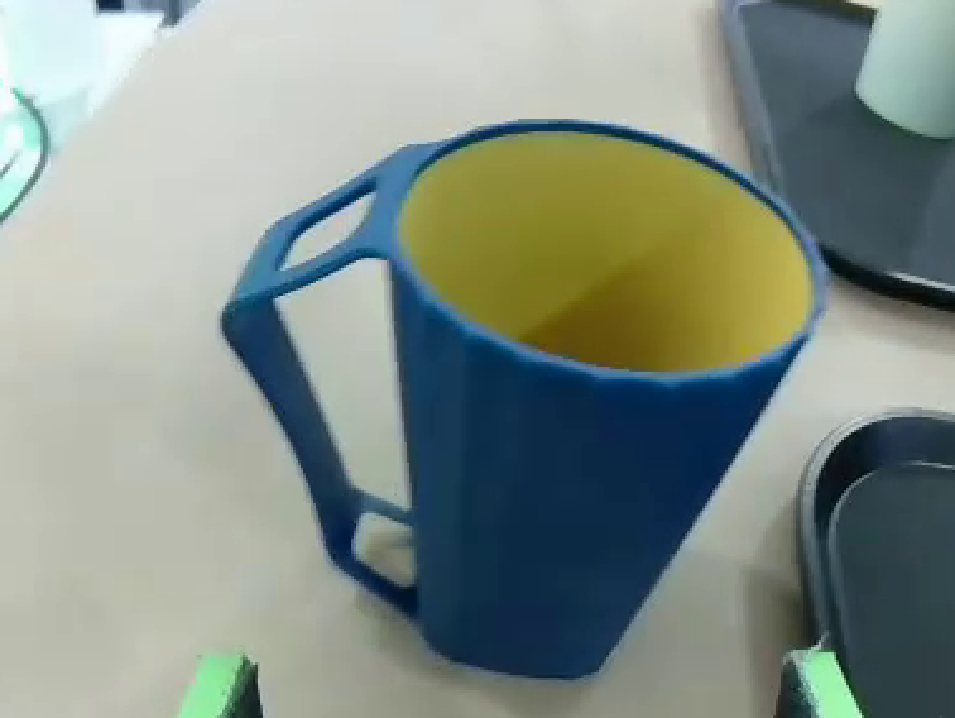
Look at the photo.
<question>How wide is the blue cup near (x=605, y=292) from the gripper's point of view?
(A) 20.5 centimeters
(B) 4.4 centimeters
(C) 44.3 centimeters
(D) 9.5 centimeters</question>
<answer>(D)</answer>
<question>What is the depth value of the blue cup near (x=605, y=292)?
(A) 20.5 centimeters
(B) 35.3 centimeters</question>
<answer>(A)</answer>
